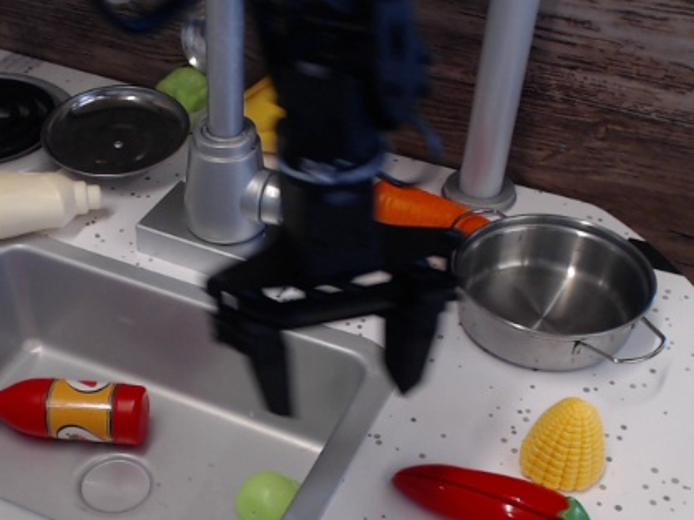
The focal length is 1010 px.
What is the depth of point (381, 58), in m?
0.308
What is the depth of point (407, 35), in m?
0.321
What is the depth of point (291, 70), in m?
0.325
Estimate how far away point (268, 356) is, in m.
0.388
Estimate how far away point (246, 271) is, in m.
0.379
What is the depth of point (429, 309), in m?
0.389
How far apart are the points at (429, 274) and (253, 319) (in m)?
0.071
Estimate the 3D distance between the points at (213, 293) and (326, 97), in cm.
8.5
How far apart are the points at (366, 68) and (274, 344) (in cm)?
11.0
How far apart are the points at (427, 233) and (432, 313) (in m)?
0.031
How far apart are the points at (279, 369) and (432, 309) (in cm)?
6.3
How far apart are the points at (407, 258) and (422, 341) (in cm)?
3.8
